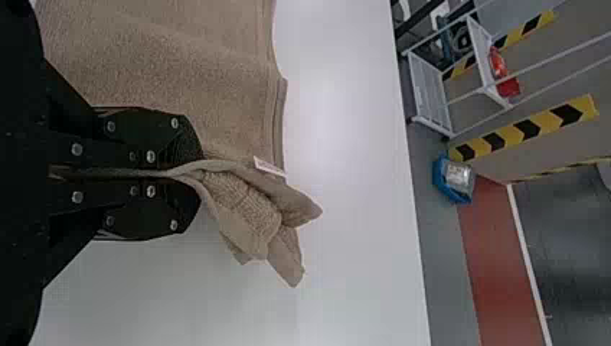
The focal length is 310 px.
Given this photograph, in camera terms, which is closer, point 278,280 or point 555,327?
point 278,280

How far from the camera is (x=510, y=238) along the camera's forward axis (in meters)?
2.452

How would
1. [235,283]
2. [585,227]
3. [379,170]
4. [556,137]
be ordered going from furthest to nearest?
[585,227] → [556,137] → [379,170] → [235,283]

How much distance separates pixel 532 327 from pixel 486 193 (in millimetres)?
999

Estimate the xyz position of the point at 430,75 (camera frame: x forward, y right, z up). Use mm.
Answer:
(2245, 864, 692)

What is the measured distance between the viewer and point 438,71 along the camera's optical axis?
2.337 meters

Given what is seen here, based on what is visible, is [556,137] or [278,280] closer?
[278,280]

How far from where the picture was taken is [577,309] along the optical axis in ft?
9.142

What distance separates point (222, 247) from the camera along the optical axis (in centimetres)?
25.0

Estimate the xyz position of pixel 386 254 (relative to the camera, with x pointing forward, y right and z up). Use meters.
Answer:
(0.345, 0.085, -0.091)

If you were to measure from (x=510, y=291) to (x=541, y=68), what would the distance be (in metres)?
1.524

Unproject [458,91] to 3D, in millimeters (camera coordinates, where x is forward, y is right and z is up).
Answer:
(2237, 1069, 576)

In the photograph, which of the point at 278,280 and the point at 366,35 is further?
the point at 366,35

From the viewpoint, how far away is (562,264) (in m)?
2.924

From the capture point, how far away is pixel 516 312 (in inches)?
85.99

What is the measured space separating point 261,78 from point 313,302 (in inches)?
8.36

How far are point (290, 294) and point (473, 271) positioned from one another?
210.7 centimetres

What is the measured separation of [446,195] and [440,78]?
89.8 centimetres

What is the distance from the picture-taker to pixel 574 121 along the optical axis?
165.1 cm

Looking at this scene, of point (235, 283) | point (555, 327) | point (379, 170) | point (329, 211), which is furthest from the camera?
point (555, 327)

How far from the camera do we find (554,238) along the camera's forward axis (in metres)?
2.999

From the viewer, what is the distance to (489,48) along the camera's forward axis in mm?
1871

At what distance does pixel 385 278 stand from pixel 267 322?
140 mm
